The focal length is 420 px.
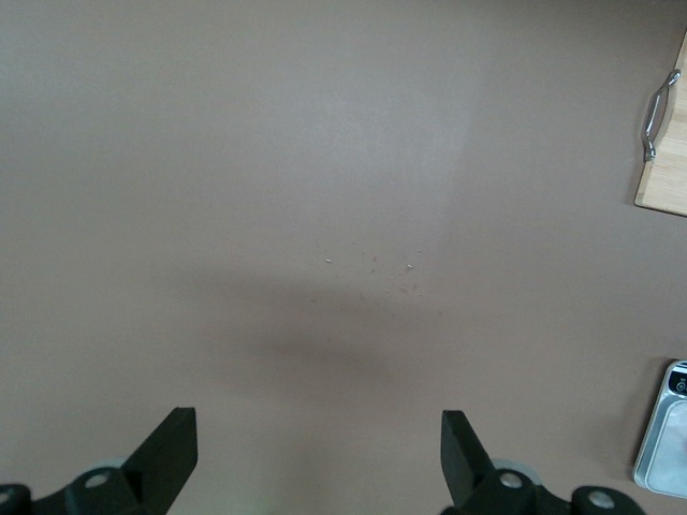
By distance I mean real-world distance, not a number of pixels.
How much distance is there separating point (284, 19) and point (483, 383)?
0.573 m

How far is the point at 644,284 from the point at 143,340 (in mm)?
727

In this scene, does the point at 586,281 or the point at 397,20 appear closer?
the point at 397,20

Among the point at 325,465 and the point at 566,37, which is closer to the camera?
the point at 566,37

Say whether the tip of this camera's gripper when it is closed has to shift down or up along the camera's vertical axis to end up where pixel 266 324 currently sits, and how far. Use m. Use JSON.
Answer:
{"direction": "down", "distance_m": 0.027}

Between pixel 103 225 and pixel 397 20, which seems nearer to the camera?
pixel 397 20

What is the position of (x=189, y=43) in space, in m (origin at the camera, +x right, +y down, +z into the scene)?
(-0.205, -0.285, 0.538)

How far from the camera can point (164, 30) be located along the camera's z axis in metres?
0.535

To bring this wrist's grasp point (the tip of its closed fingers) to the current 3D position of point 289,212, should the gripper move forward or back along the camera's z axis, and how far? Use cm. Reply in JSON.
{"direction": "forward", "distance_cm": 40.9}

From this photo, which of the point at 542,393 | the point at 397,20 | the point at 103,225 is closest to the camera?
the point at 397,20

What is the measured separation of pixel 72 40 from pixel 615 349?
862mm

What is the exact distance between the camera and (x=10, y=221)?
0.573 metres

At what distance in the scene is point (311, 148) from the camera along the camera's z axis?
560mm

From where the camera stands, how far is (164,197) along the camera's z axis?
56.9cm

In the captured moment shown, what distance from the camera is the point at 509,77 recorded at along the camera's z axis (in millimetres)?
547

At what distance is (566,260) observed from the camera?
1.922ft

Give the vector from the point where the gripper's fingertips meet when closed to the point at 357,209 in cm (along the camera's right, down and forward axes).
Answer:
(2.6, -13.4, 40.9)

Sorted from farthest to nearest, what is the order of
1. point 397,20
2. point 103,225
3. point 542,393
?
point 542,393, point 103,225, point 397,20

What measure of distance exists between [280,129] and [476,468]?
51.5cm

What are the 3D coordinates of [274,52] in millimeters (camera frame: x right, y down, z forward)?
(-95, -275, 540)

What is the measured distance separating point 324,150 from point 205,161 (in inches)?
6.38

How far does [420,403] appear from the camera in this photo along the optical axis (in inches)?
24.28

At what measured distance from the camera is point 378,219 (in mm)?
575

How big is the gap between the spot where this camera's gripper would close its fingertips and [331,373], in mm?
456

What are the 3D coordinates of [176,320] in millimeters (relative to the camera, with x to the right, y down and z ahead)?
(-245, 83, 596)

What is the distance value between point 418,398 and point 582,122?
448 millimetres

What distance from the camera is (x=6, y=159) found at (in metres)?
0.560
